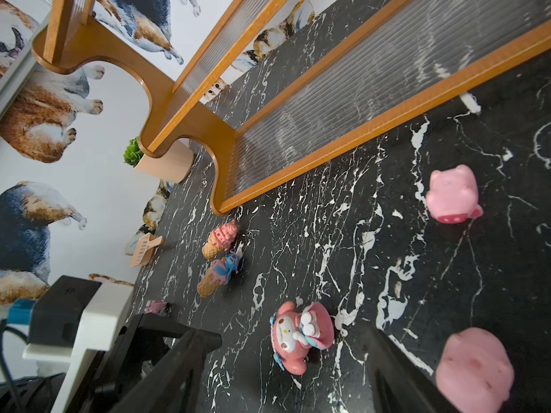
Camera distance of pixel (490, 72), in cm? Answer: 18.3 cm.
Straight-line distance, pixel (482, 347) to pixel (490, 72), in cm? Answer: 19.5 cm.
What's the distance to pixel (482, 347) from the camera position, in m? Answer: 0.127 m.
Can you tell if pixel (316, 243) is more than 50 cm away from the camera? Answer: No.
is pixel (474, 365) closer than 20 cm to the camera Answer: Yes.
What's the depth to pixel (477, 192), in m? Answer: 0.162 m.
